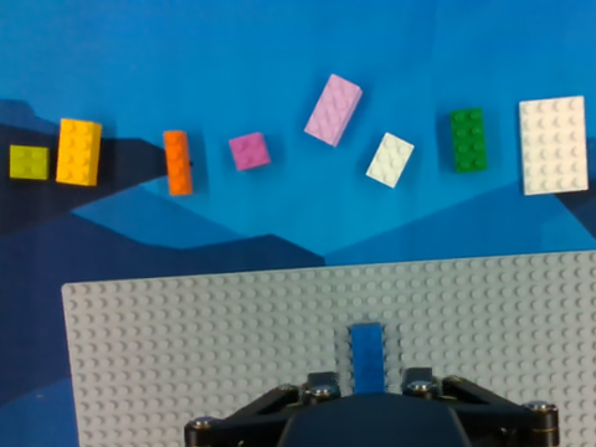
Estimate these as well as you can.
1. Okay, and how long is the green brick located at (465, 118) (meters)? No need to be exact. Return JSON.
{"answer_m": 0.03}
2. is the green brick located at (465, 118) over 0.03 m wide
Return JSON.
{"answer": false}
